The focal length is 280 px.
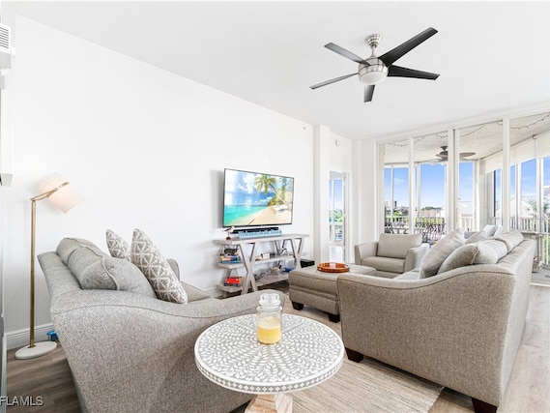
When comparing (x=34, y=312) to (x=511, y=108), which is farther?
(x=511, y=108)

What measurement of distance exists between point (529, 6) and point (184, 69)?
130 inches

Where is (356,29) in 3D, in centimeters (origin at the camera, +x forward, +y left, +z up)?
(255, -74, 160)

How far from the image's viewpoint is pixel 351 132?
5969 millimetres

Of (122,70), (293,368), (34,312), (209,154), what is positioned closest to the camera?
(293,368)

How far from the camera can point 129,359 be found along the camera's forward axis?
1126 mm

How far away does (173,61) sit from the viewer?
3.19 metres

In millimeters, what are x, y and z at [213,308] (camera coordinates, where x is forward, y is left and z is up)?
(1421, 304, -503)

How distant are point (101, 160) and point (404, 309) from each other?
2.99m

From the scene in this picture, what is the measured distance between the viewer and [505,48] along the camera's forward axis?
2.78 meters

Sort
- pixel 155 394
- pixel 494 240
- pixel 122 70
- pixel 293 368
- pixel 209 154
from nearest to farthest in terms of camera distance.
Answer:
1. pixel 293 368
2. pixel 155 394
3. pixel 494 240
4. pixel 122 70
5. pixel 209 154

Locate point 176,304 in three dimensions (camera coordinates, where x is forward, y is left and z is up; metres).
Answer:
(1.38, 0.47, -0.47)

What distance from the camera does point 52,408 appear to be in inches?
64.7

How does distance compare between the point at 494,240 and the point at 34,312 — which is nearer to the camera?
the point at 494,240

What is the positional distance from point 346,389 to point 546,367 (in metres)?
1.51

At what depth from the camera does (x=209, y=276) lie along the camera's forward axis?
370 centimetres

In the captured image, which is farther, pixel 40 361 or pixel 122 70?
pixel 122 70

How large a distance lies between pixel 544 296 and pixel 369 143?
4089 millimetres

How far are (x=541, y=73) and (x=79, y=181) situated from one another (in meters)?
5.24

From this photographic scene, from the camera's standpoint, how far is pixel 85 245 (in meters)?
1.91

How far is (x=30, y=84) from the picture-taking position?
253cm

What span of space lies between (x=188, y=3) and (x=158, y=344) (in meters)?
2.47

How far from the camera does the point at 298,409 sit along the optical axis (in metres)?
1.60
